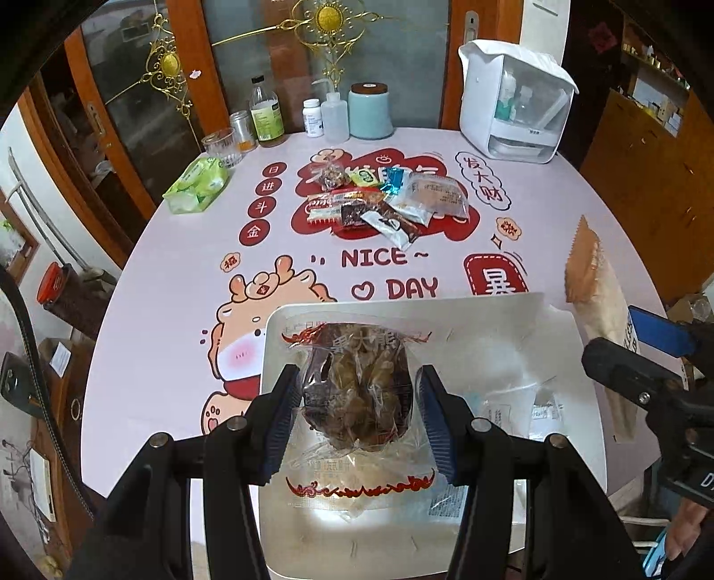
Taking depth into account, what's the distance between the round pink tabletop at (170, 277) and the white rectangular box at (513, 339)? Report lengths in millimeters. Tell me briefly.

Best guess: 525mm.

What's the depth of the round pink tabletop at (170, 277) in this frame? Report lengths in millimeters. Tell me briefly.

Around 387mm.

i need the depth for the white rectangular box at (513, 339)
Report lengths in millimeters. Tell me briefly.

It's roughly 300mm from the lens.

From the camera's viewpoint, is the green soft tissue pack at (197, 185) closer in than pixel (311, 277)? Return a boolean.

False

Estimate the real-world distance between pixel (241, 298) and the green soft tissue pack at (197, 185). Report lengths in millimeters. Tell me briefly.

Roughly 311mm.

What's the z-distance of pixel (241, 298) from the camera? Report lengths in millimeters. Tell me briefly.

Around 357mm.

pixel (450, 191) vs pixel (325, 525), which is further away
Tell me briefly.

Pixel (450, 191) is farther.

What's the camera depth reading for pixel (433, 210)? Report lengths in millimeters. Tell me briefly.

Maybe 409mm.

